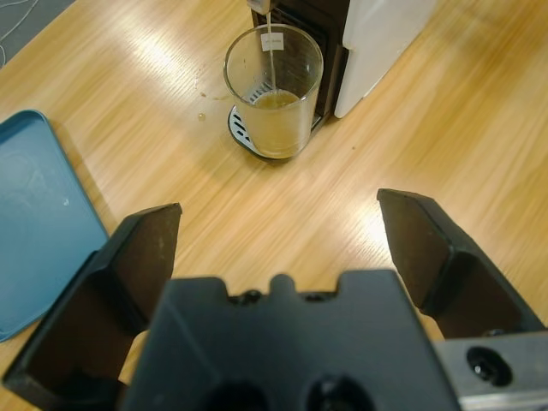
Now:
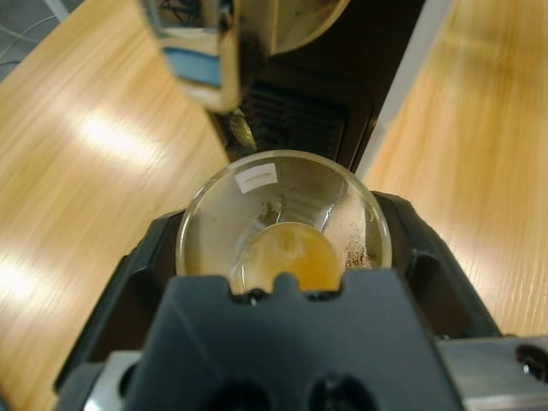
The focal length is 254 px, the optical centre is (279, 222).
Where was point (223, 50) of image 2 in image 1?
out of view
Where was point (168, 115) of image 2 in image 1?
[224, 29]
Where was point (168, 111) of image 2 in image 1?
[225, 26]
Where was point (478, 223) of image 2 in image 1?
[421, 156]
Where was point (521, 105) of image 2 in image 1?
[496, 82]
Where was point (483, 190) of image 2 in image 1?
[435, 136]
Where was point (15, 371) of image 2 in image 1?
[95, 176]
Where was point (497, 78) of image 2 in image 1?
[487, 57]
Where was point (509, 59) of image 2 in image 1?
[505, 44]
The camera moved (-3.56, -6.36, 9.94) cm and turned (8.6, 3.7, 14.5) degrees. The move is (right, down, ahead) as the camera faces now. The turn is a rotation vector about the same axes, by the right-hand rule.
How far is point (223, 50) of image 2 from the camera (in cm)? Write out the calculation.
Same point in image 1: out of view, so can't triangulate
Depth ≈ 5.7 cm
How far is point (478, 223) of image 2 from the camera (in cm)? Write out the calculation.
Same point in image 1: (421, 156)
Lens distortion: small
Corrected for the turn = (421, 156) rotated by (-8.6, -3.7, -14.5) degrees = (381, 168)
Disparity in x = 381 − 478 = -97 px
Pixels from centre = 381 − 279 = 102 px
Depth = (focal length × move right − pixels from centre × move ahead) / disparity = (254 × (-3.56) − 102 × 9.94) / (-97) = (-904.24 − 1013.88) / (-97) = -1918.12 / (-97) = 19.8 cm
